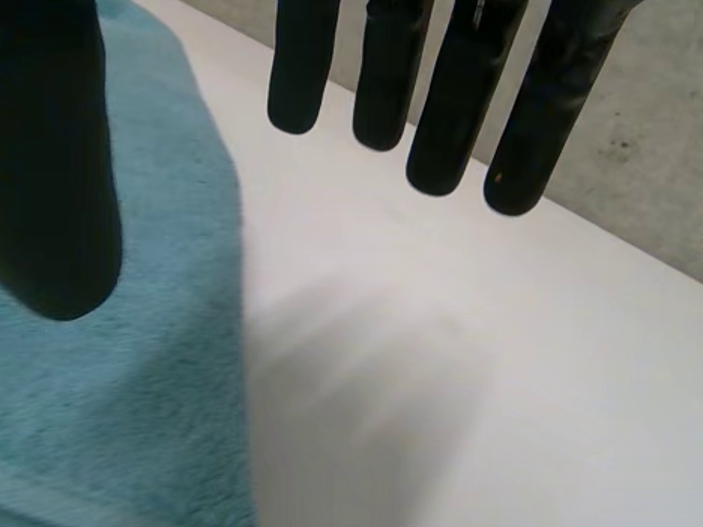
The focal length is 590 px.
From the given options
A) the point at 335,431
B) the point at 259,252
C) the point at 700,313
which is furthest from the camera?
the point at 700,313

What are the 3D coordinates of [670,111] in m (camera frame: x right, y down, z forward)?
(0.283, -0.135, 0.546)

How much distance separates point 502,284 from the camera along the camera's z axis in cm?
46.6

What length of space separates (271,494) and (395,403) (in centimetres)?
9.6

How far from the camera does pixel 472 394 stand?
1.196 feet

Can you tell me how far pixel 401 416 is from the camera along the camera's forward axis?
33.1 cm

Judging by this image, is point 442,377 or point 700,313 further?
point 700,313

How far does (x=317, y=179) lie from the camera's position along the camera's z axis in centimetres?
48.9

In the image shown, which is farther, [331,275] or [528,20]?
[528,20]

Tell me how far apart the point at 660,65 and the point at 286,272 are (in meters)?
0.393

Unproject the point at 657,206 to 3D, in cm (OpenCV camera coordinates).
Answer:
(28.4, -5.3, 57.2)

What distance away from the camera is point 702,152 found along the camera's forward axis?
0.544 metres

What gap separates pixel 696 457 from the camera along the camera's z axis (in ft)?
1.261

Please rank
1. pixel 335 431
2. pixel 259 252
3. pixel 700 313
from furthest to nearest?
pixel 700 313 > pixel 259 252 > pixel 335 431

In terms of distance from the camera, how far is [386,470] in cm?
30.1

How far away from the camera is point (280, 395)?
313 mm

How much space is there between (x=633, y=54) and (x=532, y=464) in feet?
1.299

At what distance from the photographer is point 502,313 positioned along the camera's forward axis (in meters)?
0.437

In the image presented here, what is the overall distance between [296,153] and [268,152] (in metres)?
0.027

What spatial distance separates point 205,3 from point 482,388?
0.615m

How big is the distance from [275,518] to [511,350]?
0.693 ft

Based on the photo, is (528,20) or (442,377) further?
(528,20)

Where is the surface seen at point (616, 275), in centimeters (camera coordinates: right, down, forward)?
(23.0, 1.0, 53.3)
